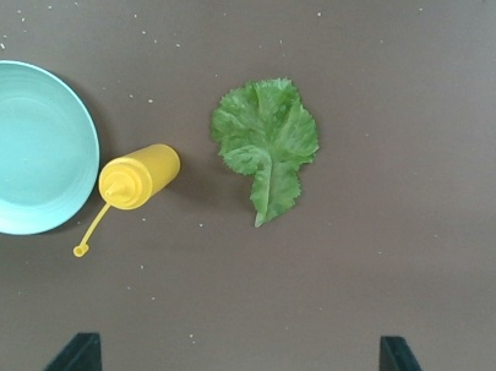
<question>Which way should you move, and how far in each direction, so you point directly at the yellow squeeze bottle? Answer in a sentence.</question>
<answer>0.111m left and 0.028m up should do it.</answer>
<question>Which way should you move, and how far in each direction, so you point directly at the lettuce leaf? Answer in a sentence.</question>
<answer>0.000m right and 0.066m up should do it.</answer>
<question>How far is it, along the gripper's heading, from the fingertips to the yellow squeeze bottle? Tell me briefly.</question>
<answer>Roughly 0.251m ahead of the tips.</answer>
